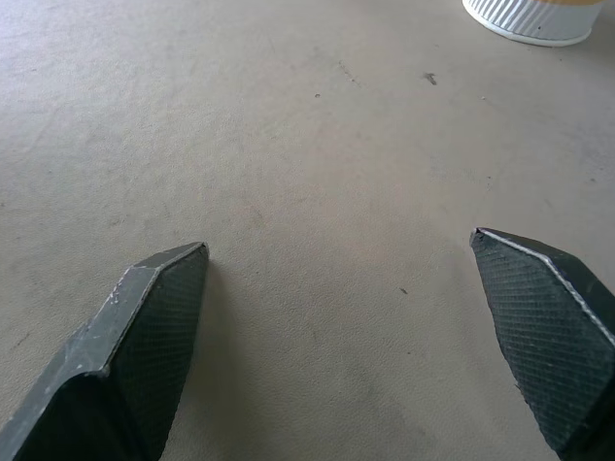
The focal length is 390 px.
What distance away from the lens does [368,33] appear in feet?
0.597

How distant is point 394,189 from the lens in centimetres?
12.6

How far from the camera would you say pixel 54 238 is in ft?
0.338

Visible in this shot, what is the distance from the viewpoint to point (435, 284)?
107mm

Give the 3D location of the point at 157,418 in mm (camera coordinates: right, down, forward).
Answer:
(-26, 33, 66)

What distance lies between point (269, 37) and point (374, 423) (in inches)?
6.25

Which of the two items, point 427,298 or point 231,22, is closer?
point 427,298

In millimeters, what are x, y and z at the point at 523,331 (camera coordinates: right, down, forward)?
(45, 21, 78)

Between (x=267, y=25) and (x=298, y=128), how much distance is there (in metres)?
0.071

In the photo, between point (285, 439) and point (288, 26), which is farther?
point (288, 26)

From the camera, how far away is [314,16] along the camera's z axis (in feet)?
0.605

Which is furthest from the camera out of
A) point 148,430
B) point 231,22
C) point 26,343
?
point 231,22

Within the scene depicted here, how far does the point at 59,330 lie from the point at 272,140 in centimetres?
8.4

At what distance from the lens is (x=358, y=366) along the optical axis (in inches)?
3.66

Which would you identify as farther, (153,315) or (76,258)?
(76,258)

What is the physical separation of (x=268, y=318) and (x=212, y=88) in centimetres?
9.4

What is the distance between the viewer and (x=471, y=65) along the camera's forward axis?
0.179 metres

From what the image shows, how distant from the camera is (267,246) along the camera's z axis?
0.109m

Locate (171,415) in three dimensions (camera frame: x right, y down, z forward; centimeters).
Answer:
(-2.5, 3.4, 7.0)

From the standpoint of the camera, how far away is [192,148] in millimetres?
126

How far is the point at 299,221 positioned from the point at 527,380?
0.227 ft

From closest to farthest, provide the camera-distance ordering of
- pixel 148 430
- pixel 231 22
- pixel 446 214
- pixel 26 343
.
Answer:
1. pixel 148 430
2. pixel 26 343
3. pixel 446 214
4. pixel 231 22

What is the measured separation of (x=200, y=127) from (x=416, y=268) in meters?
0.086
